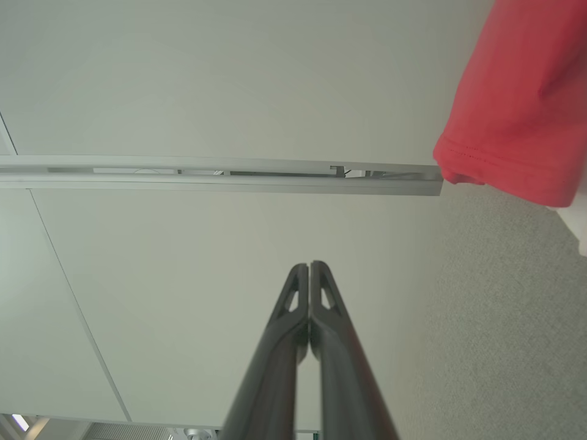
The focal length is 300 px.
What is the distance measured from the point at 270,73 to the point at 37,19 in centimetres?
50.4

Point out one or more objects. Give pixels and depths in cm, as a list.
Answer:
- garment (527,91): 13.2 cm

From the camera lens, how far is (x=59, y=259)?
0.946m

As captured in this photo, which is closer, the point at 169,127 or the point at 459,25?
the point at 459,25

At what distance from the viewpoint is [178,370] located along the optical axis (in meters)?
1.084

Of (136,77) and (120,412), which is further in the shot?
(120,412)

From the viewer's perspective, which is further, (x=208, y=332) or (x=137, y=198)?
(x=208, y=332)

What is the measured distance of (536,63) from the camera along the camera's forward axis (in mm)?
127

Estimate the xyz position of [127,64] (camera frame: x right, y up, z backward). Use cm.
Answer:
(-35.5, 33.3, -67.9)

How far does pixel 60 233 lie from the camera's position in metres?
0.903

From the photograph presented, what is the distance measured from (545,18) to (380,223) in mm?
639

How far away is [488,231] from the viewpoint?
0.257m

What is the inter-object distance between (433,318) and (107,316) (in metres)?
1.052

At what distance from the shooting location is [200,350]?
3.374ft

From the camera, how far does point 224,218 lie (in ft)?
2.667

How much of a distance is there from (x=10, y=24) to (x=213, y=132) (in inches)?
18.87

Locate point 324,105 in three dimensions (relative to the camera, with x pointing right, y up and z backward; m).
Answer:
(0.068, 0.245, -0.665)

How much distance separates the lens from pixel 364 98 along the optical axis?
0.646 m
